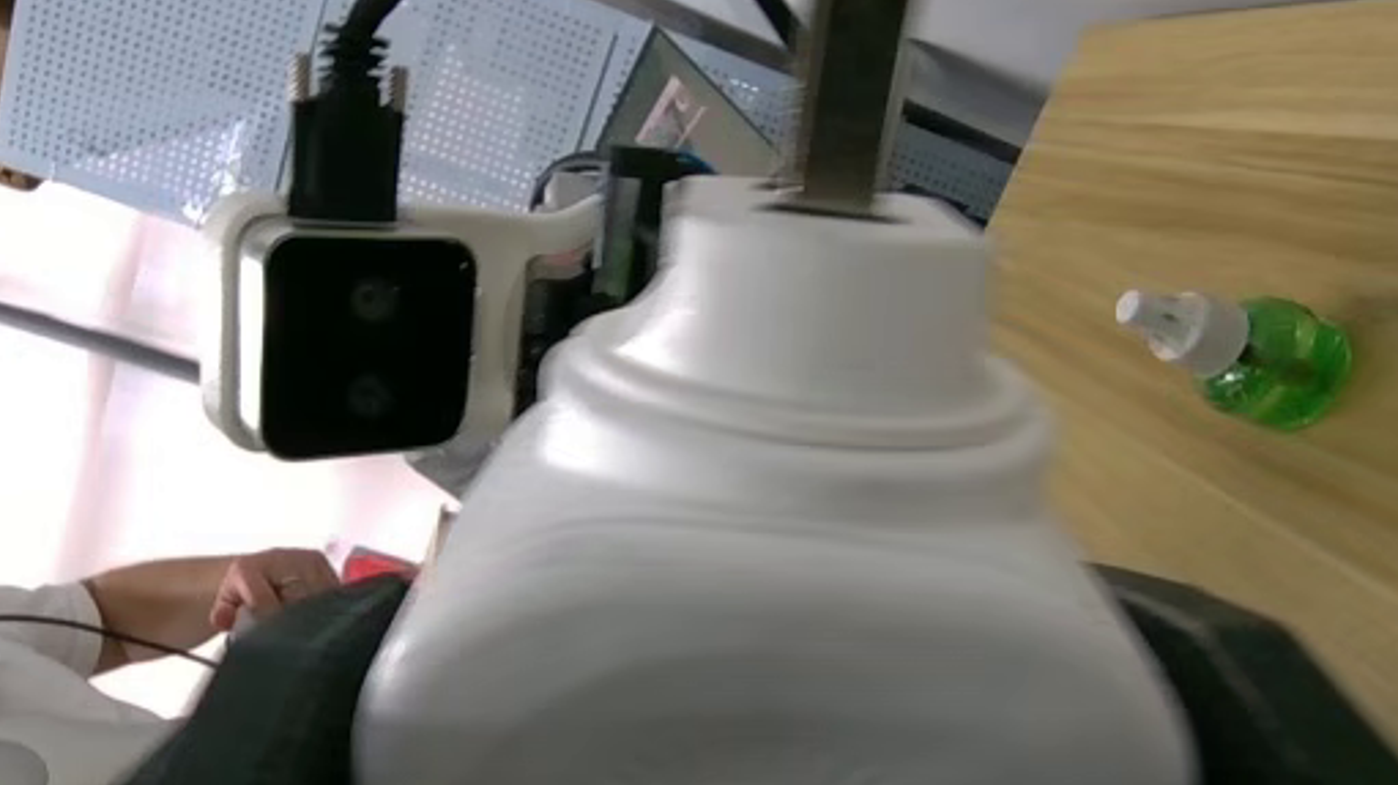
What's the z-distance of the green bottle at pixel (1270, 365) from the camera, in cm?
37.3 centimeters.
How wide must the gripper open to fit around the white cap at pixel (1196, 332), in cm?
2.5 centimeters.
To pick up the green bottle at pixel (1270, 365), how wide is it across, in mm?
41 millimeters.
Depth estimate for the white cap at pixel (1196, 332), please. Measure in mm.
373 millimeters.
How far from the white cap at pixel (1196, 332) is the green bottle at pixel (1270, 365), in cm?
2.8 centimeters.
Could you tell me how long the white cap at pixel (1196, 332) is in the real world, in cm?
4.4 centimeters.
